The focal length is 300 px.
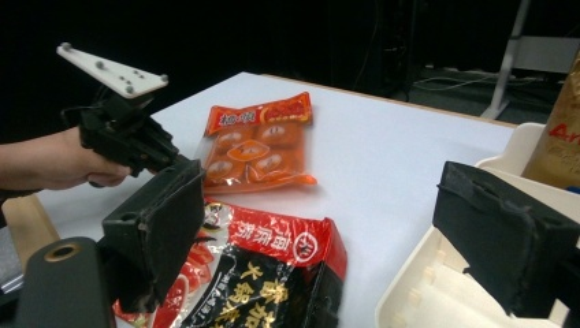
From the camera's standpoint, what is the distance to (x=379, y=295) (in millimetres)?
250

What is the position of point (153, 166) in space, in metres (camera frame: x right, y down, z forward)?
(-0.147, 0.003, 0.321)

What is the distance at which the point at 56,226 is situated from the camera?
385mm

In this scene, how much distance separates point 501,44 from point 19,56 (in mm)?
2323

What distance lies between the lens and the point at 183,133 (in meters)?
0.540

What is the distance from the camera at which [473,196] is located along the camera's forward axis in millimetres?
79

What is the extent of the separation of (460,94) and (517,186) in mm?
1795

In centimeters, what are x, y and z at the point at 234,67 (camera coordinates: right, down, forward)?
(-28.8, -50.7, 156.7)

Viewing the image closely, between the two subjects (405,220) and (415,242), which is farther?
(405,220)

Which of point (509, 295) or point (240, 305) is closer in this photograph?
point (509, 295)

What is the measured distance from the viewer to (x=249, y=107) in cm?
56.0

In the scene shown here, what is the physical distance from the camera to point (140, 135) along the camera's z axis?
1.097 ft

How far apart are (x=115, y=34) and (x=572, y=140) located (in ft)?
4.202

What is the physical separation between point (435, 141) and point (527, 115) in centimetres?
152.7

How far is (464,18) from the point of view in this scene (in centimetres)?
183.7

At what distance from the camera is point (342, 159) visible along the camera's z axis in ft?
1.346

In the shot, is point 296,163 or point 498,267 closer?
point 498,267

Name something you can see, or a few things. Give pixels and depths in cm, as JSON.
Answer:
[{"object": "orange snack packet", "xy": [260, 146], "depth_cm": 42.7}, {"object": "white divided tray", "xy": [423, 287], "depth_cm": 24.3}, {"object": "brown bag", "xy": [561, 137], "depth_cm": 22.7}]
